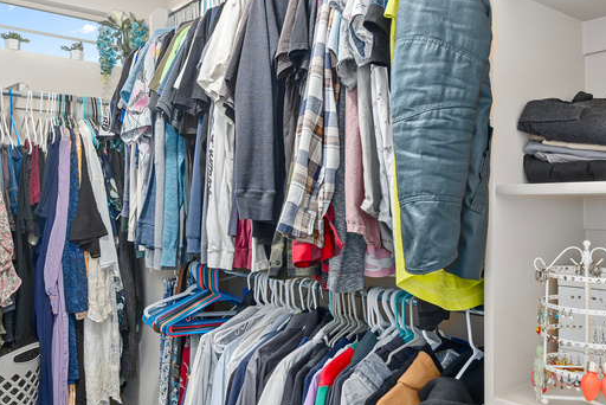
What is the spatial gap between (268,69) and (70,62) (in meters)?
1.99

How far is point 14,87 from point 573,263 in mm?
2457

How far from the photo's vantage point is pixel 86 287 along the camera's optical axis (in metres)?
2.44

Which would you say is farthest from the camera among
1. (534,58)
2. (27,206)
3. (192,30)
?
(27,206)

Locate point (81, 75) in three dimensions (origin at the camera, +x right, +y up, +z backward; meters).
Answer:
(-1.24, 0.71, -2.99)

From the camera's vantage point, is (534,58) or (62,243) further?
(62,243)

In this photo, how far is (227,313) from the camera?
2.10m

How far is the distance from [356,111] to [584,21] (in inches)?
23.1

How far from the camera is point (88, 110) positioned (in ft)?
9.00

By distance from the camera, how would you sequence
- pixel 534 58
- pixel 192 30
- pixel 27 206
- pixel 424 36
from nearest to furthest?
pixel 424 36
pixel 534 58
pixel 192 30
pixel 27 206

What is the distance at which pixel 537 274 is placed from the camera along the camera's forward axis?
1201 mm

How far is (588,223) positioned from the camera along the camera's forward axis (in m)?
1.36

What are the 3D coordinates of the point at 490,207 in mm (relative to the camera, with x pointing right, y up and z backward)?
(355, -10, -1113)

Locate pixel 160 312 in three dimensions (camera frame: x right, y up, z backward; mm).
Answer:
(-535, -406, -2034)

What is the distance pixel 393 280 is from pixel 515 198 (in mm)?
664

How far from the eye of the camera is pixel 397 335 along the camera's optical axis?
1.43m

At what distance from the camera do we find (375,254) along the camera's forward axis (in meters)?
1.27

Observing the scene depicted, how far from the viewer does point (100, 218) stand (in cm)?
243

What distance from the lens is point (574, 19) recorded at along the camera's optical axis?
4.37ft

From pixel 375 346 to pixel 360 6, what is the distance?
2.63 ft

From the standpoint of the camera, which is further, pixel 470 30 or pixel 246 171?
pixel 246 171

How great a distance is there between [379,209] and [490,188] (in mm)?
219
